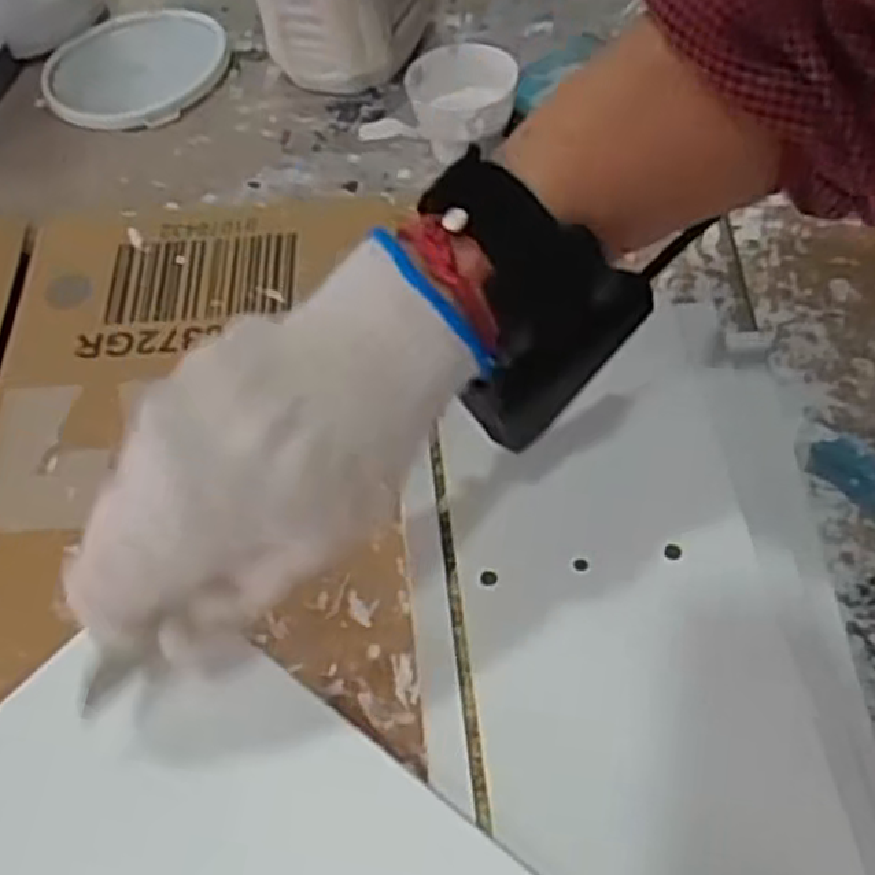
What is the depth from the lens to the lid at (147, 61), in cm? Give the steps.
Edges: (41, 90), (230, 53)
Actual size across the line of sight: about 13.0 cm
Size in pixels = sqrt((230 - 41)^2 + (90 - 53)^2) = 193 px
Focal length: about 1040 px
Depth = focal length * actual size / size in pixels = 1040 * 13.0 / 193 = 70.1 cm
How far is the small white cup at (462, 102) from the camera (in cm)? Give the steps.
Edges: (449, 44), (449, 163)
Actual size across the line of sight: about 6.9 cm
Size in pixels = 163 - 44 = 119 px
Depth = focal length * actual size / size in pixels = 1040 * 6.9 / 119 = 60.3 cm
